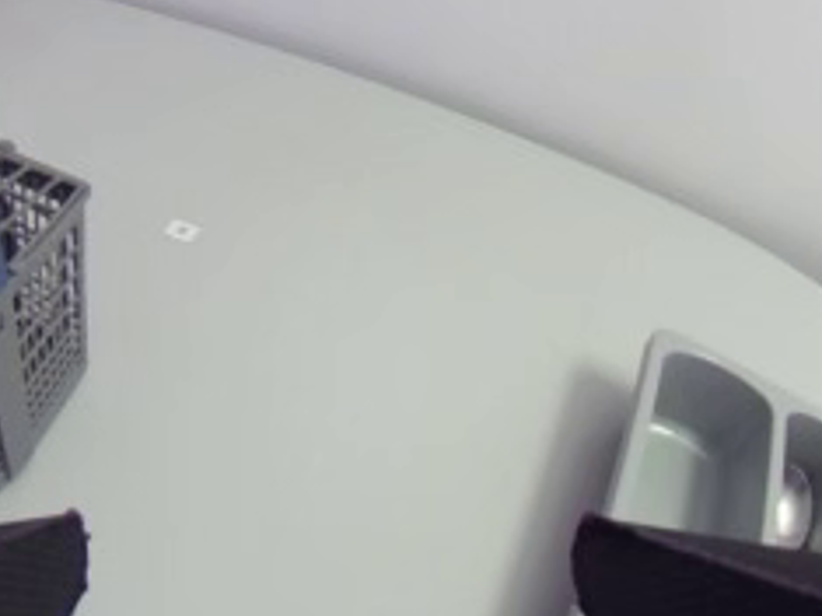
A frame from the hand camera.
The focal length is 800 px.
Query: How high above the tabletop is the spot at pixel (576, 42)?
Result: 9.2 centimetres
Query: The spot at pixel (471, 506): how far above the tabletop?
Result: 0.0 centimetres
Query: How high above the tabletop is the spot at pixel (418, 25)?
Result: 5.7 centimetres
